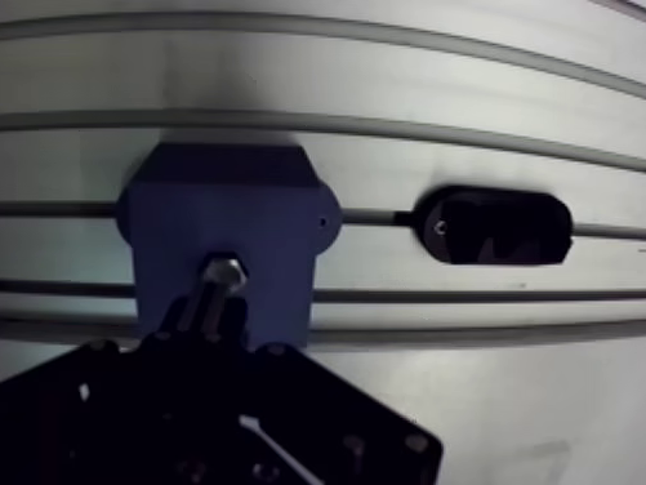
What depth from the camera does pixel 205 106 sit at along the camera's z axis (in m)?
0.235

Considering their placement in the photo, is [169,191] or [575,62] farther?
[575,62]

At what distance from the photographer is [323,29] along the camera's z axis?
234 mm

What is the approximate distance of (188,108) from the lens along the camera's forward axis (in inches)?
9.21

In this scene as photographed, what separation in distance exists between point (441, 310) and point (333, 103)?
0.146 m

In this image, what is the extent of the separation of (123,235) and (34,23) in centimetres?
12.5

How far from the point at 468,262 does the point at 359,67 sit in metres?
0.127

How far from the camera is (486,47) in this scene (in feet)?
0.815

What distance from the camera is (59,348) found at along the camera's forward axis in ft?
0.870

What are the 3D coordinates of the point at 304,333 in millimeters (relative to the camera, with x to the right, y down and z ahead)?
(-8, 39, 212)

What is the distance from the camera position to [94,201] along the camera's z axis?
250 mm

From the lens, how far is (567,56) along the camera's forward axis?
0.814 feet

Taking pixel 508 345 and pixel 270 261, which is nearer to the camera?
pixel 270 261

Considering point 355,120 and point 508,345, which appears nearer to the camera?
point 355,120

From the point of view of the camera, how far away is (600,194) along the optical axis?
11.31 inches

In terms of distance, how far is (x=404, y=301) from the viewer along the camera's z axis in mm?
301

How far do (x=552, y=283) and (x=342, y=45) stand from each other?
207 millimetres

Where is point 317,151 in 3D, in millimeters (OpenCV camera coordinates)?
(-3, -47, 253)

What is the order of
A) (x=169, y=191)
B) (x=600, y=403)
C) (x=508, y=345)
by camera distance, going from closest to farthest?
(x=169, y=191), (x=508, y=345), (x=600, y=403)

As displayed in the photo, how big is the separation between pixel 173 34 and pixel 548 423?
15.11 inches

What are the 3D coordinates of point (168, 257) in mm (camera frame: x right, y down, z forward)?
(-61, 6, 190)

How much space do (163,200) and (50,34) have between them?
122mm

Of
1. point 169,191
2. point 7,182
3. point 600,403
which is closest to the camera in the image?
point 169,191
